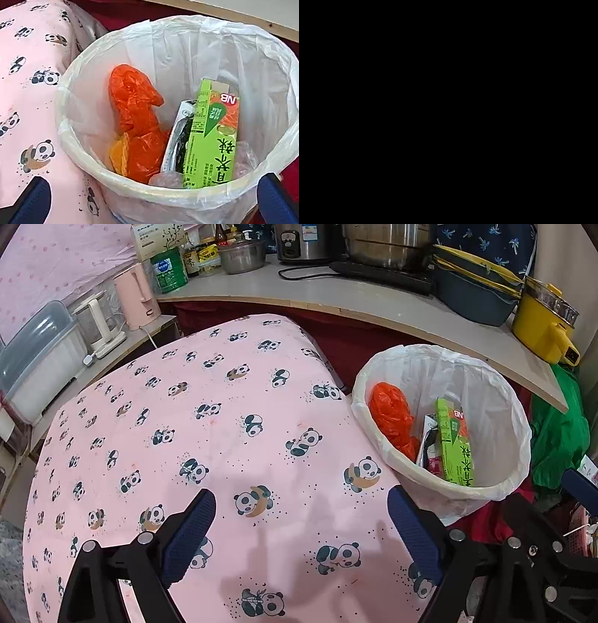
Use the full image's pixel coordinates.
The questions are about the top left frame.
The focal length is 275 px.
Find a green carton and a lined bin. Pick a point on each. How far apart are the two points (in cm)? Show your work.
Green carton: pixel (211, 136), depth ≈ 30.9 cm
Lined bin: pixel (294, 91), depth ≈ 23.8 cm
Gap in the image plane ≈ 8.4 cm
Depth gap = 30.9 − 23.8 = 7.1 cm
Distance = √(gap in the image plane² + depth gap²) = √(8.4² + 7.1²) = 11.0 cm
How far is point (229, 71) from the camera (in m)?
0.355
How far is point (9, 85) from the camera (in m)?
0.313
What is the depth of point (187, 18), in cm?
34.3
